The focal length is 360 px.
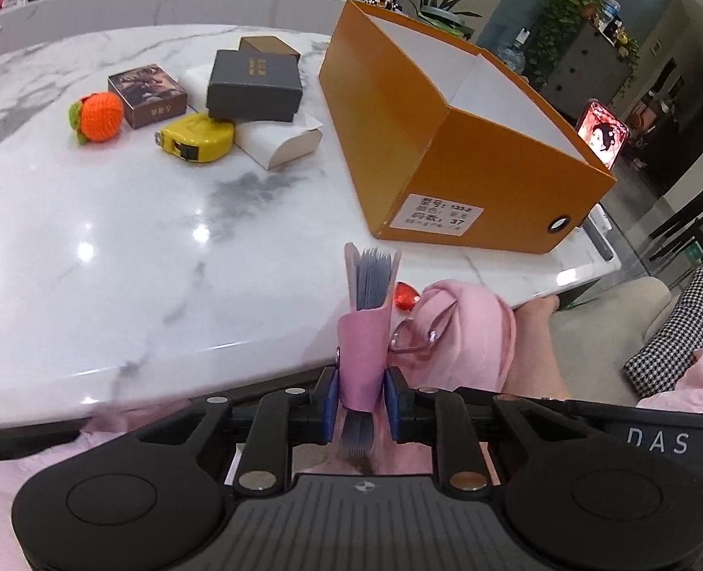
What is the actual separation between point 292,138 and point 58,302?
0.200 metres

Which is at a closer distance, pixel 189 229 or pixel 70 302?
pixel 70 302

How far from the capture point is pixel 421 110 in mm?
198

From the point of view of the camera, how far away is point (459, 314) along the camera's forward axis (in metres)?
0.159

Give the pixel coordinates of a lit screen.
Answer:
[601, 132]

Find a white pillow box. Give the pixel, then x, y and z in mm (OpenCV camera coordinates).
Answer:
(279, 144), at (-55, -105, 248)

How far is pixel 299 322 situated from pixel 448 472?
14.6 cm

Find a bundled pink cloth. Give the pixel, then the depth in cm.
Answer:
(464, 334), 15.4 cm

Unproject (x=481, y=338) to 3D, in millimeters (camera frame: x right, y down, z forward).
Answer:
(59, 24, 155)

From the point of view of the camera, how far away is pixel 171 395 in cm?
15.1

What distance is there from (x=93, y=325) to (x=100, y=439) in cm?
6.0

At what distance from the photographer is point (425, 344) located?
0.529 ft

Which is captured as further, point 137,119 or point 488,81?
point 488,81

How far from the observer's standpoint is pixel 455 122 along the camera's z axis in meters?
0.183

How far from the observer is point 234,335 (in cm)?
17.9

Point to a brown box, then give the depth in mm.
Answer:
(148,95), 236 mm

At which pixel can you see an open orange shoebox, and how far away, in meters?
(464, 161), 0.210 meters

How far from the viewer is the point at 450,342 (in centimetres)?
15.5

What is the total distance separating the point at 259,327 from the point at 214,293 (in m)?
0.032

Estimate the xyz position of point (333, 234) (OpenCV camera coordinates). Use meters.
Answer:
(-0.013, -0.035, 0.247)

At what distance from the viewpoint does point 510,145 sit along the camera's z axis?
0.205 meters

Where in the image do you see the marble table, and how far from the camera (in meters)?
(146, 257), 0.183 meters

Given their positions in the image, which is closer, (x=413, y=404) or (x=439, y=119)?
(x=413, y=404)
